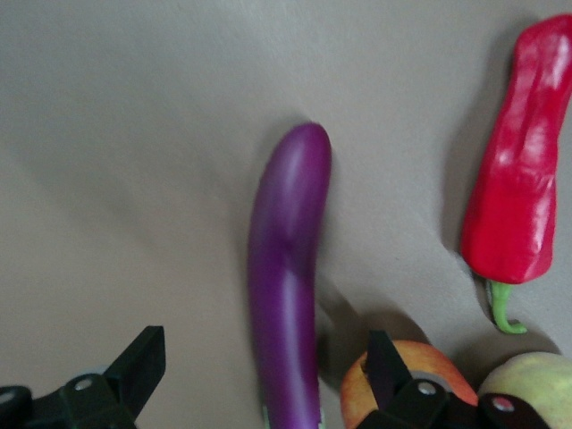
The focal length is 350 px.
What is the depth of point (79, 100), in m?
0.215
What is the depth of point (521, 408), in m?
0.094
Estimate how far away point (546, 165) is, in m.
0.173
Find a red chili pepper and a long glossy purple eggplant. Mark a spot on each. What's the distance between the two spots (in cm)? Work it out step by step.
Red chili pepper: at (509, 225), depth ≈ 18.0 cm
Long glossy purple eggplant: at (292, 188), depth ≈ 17.8 cm
Offset across the image ≈ 11.6 cm
Depth offset = 18.0 - 17.8 = 0.2 cm
Distance = √(offset across the image² + depth offset²) = √(11.6² + 0.2²) = 11.6 cm
